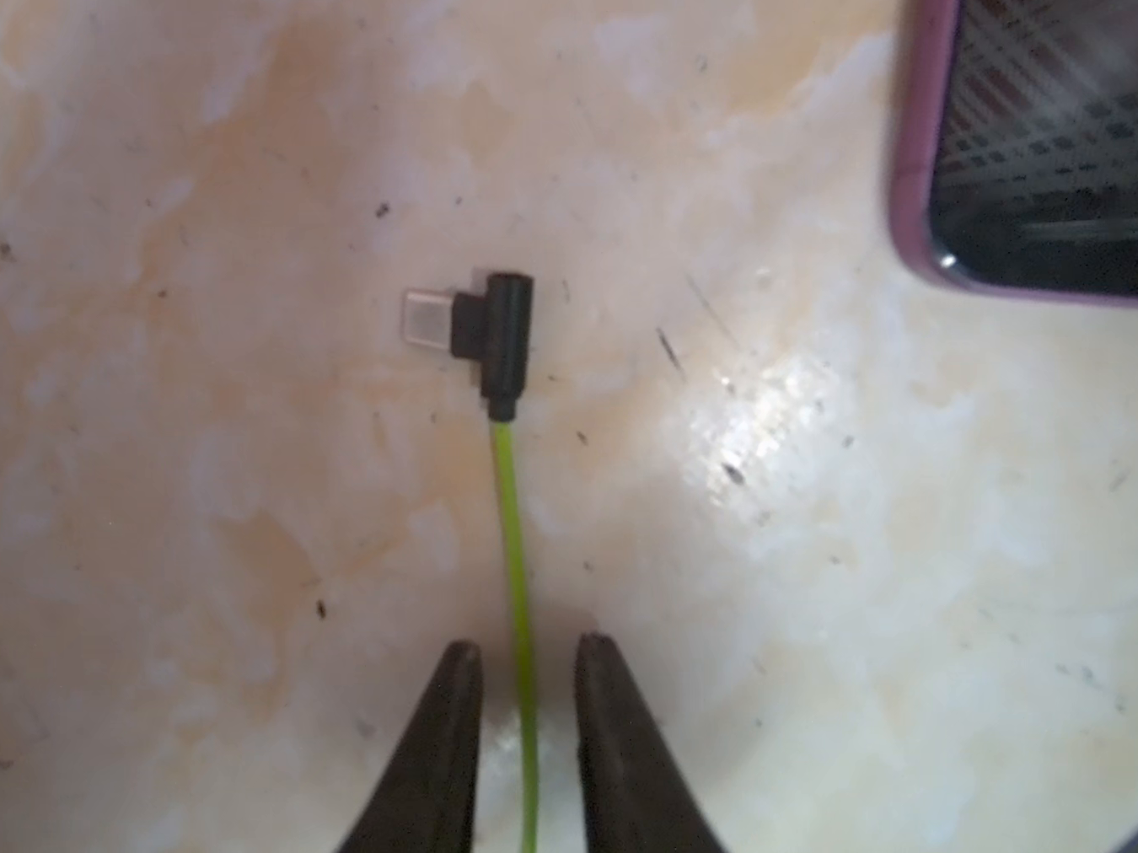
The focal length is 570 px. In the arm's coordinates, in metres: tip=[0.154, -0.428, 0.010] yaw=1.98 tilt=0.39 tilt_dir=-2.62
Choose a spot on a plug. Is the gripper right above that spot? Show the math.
Plug: at (478, 328)
Where the gripper would land: (524, 668)
Offset right in the image ≈ -0.006 m
Offset up in the image ≈ 0.054 m
Image right, in the arm's axes = (cos(yaw), sin(yaw)) = (cos(1.98), sin(1.98)) = (-0.398, 0.917)
Image up, in the arm's axes = (-sin(yaw), cos(yaw)) = (-0.917, -0.398)
Move = offset right · image right + offset up · image up = -0.006 · (-0.398, 0.917) + 0.054 · (-0.917, -0.398) = (-0.047, -0.027) m
New position = tip + move = (0.154, -0.428) + (-0.047, -0.027) = (0.107, -0.455) m
Length of the move = √((-0.047)² + (-0.027)²) = 0.054 m
Lined up (within 0.02 m)? 0.054 ≥ 0.02, so no
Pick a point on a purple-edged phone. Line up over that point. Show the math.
Purple-edged phone: at (1113, 135)
Where the gripper would land: (524, 668)
Offset right in the image ≈ 0.081 m
Offset up in the image ≈ 0.078 m
Image right, in the arm's axes = (cos(yaw), sin(yaw)) = (cos(1.98), sin(1.98)) = (-0.398, 0.917)
Image up, in the arm's axes = (-sin(yaw), cos(yaw)) = (-0.917, -0.398)
Move = offset right · image right + offset up · image up = 0.081 · (-0.398, 0.917) + 0.078 · (-0.917, -0.398) = (-0.104, 0.043) m
New position = tip + move = (0.154, -0.428) + (-0.104, 0.043) = (0.050, -0.385) m
Length of the move = √((-0.104)² + 0.043²) = 0.113 m
Lined up already (within 0.02 m)? 0.113 ≥ 0.02, so no
